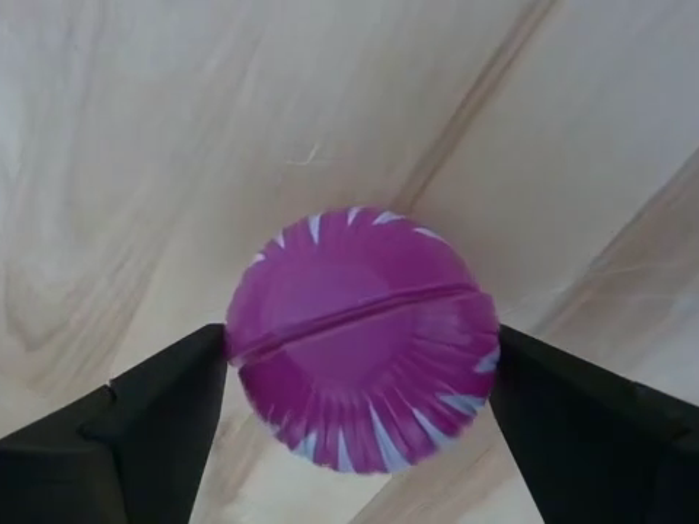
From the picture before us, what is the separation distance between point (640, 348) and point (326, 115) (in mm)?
97

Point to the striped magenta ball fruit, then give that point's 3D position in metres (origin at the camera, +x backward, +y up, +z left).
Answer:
(363, 335), at (-0.089, -0.014, -0.002)

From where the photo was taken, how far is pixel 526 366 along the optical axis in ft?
0.292

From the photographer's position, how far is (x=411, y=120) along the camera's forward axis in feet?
0.360

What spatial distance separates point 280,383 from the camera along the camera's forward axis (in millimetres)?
92

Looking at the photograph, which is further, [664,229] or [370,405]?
[664,229]

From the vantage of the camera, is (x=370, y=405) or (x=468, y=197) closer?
(x=370, y=405)

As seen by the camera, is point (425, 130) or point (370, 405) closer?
point (370, 405)

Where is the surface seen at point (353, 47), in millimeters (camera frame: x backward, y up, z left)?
(-106, 48, -1)

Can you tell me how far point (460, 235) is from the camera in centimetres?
11.8

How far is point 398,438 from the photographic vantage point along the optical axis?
0.090m

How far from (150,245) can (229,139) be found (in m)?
0.039

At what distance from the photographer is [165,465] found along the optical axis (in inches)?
2.77

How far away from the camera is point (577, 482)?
0.076 metres

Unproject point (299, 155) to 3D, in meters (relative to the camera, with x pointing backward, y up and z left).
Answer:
(-0.116, 0.026, 0.013)

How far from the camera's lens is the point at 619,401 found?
7.1 centimetres

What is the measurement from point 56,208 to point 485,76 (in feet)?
0.391

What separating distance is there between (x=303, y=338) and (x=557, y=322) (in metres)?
0.069
